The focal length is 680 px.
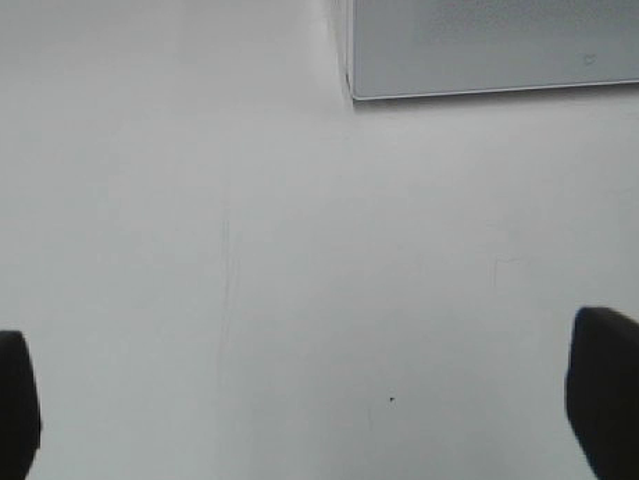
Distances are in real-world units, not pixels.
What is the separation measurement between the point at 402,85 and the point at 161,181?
190mm

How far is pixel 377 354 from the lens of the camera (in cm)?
40.0

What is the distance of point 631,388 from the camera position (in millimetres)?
104

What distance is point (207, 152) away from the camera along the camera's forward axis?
508mm

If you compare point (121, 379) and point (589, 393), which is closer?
point (589, 393)

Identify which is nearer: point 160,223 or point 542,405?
point 542,405

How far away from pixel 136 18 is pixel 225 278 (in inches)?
12.25

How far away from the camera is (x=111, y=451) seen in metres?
0.37

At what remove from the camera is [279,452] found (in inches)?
14.44

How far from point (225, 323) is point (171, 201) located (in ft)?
0.36

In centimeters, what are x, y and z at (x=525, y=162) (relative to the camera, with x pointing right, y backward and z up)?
(14.7, -49.1, 5.6)

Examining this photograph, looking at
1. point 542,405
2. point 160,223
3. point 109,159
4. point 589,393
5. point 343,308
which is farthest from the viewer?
point 109,159

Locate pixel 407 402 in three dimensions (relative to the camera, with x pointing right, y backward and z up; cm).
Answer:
(4.8, -38.2, -8.8)

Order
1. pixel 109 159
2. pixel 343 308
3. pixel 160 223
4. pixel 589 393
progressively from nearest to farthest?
1. pixel 589 393
2. pixel 343 308
3. pixel 160 223
4. pixel 109 159

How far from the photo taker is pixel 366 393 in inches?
15.19

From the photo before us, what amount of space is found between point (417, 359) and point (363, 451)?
2.44 inches

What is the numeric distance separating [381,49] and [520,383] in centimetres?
23.8

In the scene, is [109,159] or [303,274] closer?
[303,274]

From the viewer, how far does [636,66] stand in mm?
508

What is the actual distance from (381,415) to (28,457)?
0.911ft

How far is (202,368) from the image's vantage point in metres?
0.40

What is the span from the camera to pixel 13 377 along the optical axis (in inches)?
4.44

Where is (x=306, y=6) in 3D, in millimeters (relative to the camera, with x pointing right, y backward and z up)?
(-12, -622, 215)
